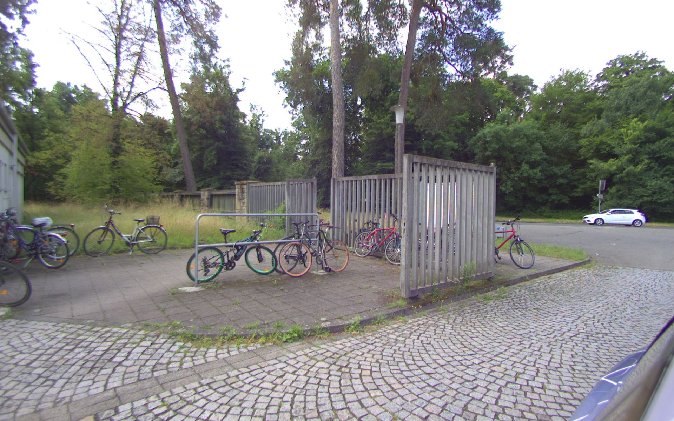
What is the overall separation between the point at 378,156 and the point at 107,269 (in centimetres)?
3656

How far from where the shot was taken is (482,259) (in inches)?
263

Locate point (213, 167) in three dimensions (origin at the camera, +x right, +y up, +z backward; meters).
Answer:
(-15.96, 4.98, -46.62)

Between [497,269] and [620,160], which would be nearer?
[497,269]

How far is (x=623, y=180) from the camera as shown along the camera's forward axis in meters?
36.7

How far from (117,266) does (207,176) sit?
43487 millimetres

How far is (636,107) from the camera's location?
3746cm

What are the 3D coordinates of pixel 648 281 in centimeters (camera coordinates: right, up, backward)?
(692, -158, -762)

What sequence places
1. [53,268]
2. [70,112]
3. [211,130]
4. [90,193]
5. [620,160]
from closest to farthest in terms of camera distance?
[53,268] → [70,112] → [90,193] → [620,160] → [211,130]

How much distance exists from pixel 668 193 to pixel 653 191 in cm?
120

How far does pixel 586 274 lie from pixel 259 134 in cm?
7355

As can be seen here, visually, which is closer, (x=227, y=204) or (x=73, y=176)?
(x=227, y=204)

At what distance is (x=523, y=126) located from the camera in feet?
129

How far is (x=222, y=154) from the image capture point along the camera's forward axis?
162ft

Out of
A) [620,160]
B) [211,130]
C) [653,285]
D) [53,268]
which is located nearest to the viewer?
[53,268]

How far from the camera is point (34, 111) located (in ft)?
109

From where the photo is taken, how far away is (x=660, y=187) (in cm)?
3335

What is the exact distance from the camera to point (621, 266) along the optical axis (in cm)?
965

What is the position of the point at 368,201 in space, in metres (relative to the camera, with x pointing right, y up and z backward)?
(1.01, 0.12, -9.69)

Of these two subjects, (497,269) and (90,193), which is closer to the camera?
(497,269)

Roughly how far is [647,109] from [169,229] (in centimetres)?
4971

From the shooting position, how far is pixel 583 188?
130 ft

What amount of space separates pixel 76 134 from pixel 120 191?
5411 millimetres
